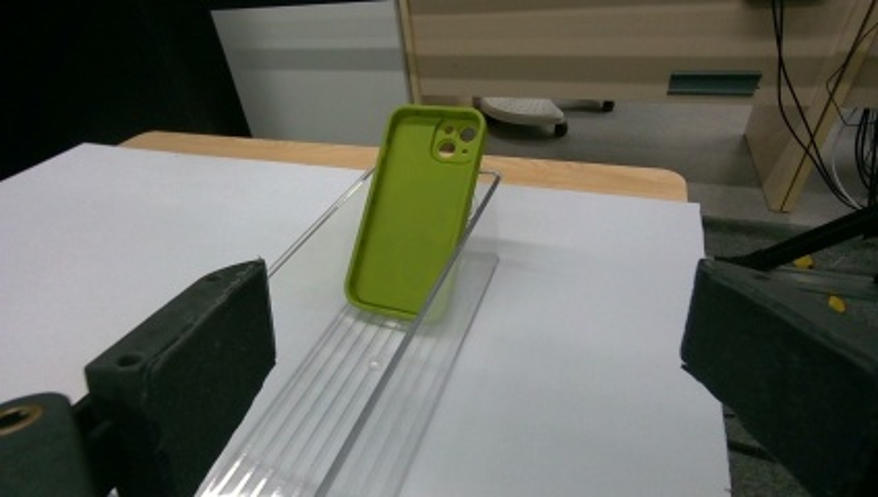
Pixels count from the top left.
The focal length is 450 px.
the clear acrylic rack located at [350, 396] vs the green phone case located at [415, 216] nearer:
The clear acrylic rack.
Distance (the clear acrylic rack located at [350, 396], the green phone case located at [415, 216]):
12.7 cm.
